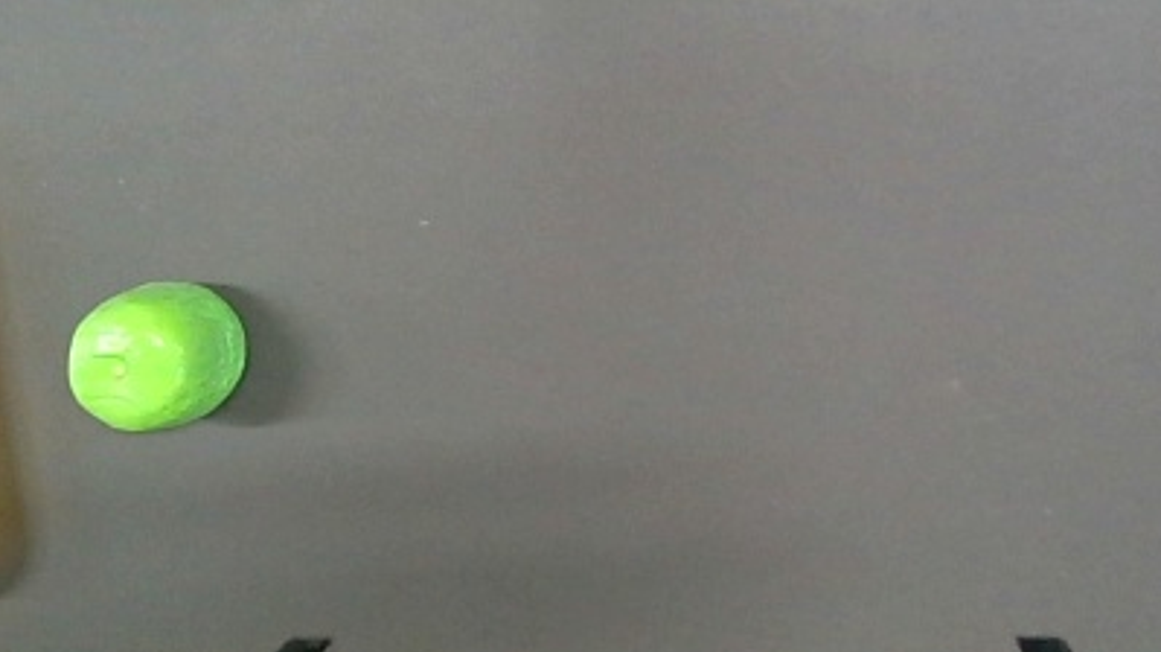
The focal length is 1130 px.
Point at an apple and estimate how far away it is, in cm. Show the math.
Pixel: (152, 353)
Endpoints: (158, 283), (158, 429)
Apparent size = 429 - 283 = 146 px
True size ≈ 7.5 cm
Depth = focal length * true size / apparent size = 1130 * 7.5 / 146 = 58.0 cm
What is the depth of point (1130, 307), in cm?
58.8
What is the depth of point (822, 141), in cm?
58.2
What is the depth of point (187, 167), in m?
0.597
